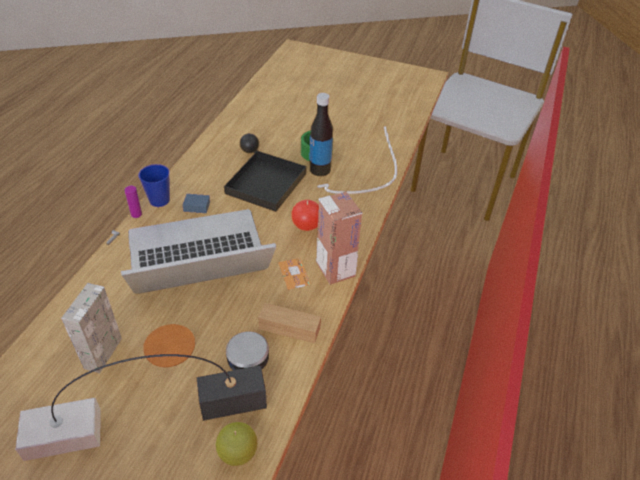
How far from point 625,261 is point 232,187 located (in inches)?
75.49

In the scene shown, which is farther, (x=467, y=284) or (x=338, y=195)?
(x=467, y=284)

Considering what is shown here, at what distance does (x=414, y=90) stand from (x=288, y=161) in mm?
587

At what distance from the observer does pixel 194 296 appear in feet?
4.287

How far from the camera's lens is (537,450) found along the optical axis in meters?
1.985

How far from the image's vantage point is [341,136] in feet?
5.756

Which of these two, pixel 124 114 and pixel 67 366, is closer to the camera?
pixel 67 366

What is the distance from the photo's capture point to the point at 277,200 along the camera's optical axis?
1538 millimetres

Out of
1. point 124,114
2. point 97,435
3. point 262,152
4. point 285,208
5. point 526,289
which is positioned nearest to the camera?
point 97,435

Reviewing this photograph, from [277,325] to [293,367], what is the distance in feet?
0.306

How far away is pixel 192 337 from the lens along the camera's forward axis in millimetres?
1224

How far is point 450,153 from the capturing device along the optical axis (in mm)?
3153

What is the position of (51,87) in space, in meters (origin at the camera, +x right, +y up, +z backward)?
(-1.578, 0.896, -3.488)

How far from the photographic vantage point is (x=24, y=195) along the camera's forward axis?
280.7 cm

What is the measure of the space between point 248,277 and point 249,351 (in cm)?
22.8

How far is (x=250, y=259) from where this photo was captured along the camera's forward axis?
124.2 centimetres

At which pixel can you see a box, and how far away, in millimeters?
(92, 327), 1096 millimeters

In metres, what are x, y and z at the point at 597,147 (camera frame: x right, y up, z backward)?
(1.513, 0.504, -3.235)
